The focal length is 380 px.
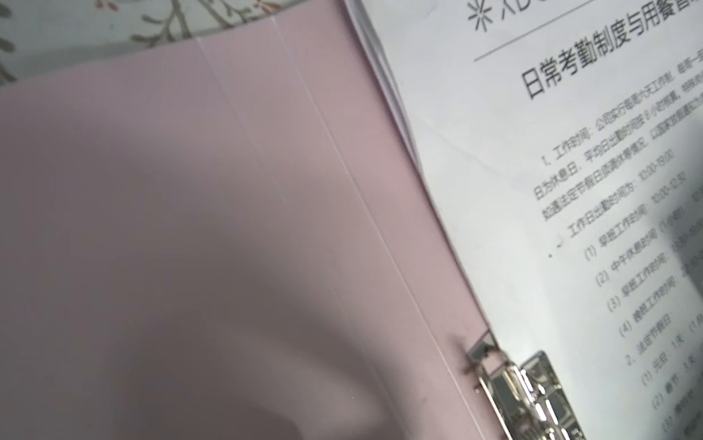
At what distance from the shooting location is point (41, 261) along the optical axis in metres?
0.084

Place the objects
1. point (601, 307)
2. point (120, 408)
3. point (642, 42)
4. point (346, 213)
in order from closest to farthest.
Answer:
point (120, 408), point (346, 213), point (601, 307), point (642, 42)

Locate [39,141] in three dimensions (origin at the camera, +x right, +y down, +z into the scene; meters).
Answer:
(-0.066, -0.015, 0.088)

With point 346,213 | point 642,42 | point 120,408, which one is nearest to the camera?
point 120,408

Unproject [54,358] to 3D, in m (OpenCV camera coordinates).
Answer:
(-0.062, 0.027, 0.082)

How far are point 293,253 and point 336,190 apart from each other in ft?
0.065

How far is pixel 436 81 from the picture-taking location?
0.120 meters

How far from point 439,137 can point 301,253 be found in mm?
54

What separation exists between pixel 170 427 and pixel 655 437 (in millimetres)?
161

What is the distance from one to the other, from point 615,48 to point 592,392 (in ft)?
0.405

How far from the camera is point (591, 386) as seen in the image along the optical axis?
11.9cm

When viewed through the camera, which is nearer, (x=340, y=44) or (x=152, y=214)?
(x=152, y=214)

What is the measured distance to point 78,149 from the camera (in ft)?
0.296

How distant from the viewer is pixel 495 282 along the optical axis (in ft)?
0.379

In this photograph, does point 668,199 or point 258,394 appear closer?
point 258,394

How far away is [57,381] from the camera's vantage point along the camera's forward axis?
0.081 metres

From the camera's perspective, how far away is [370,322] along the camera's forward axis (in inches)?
4.05

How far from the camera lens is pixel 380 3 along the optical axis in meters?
0.119

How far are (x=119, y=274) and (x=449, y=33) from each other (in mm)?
112

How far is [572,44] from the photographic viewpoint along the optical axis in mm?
142

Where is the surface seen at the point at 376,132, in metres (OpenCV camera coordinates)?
(0.008, -0.023, 0.111)

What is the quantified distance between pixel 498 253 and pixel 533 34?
0.248ft

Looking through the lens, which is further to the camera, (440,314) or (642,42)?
(642,42)
